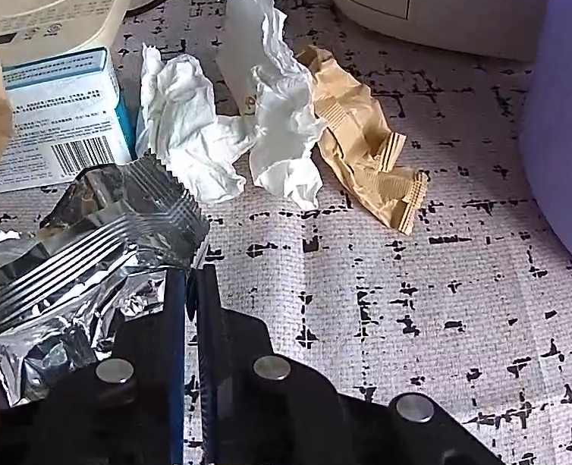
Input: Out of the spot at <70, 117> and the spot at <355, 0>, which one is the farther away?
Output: The spot at <355, 0>.
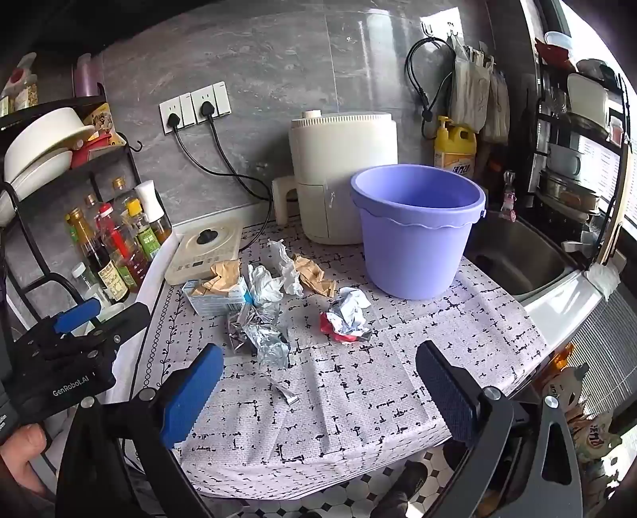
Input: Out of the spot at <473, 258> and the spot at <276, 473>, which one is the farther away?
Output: The spot at <473, 258>.
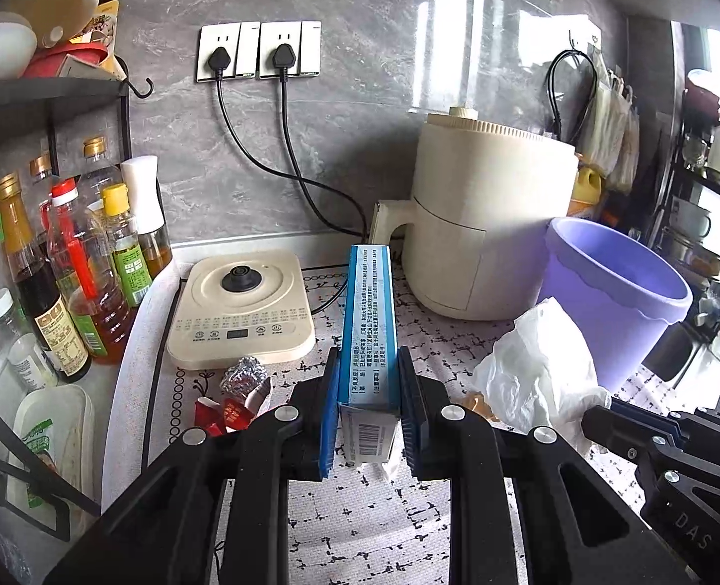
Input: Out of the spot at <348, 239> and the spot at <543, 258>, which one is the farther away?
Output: The spot at <348, 239>.
